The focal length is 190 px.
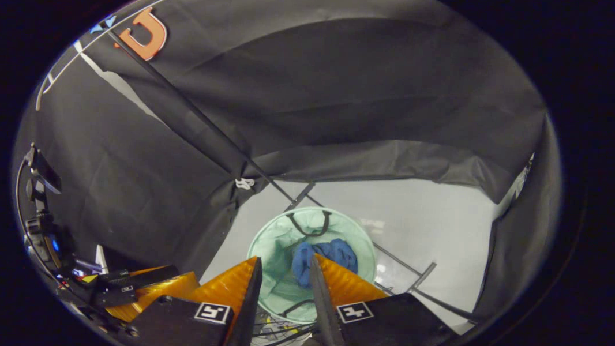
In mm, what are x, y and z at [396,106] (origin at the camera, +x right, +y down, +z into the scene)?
(342, -287, 594)

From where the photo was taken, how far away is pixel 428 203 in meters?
0.718

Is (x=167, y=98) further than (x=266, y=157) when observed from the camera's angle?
No

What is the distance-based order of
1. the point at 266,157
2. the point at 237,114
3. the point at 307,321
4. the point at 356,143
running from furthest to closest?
1. the point at 266,157
2. the point at 356,143
3. the point at 237,114
4. the point at 307,321

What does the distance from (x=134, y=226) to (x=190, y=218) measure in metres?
0.392

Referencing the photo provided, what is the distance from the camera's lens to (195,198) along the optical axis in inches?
37.97

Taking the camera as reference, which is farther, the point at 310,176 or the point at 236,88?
the point at 310,176

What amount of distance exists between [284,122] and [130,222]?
1.014 m

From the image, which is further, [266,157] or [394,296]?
[266,157]

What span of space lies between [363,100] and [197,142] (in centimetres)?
79.9

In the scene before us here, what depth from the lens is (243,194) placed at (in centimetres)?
108.9

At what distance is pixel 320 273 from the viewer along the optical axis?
0.384 ft

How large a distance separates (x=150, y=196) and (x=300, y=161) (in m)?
0.865

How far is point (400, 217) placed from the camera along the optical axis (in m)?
0.737

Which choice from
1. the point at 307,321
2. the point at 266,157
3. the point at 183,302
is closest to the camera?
the point at 183,302

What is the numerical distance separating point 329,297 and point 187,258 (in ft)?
4.193

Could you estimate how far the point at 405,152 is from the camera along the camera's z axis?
2.704 ft

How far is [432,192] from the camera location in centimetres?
74.0

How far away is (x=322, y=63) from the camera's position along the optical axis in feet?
1.543

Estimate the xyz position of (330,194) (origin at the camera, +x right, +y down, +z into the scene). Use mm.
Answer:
(121, 124, 952)

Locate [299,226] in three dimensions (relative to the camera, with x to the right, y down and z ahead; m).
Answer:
(-0.020, 0.157, 0.459)

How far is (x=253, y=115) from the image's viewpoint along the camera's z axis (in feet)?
2.282

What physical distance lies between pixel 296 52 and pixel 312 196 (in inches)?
30.65
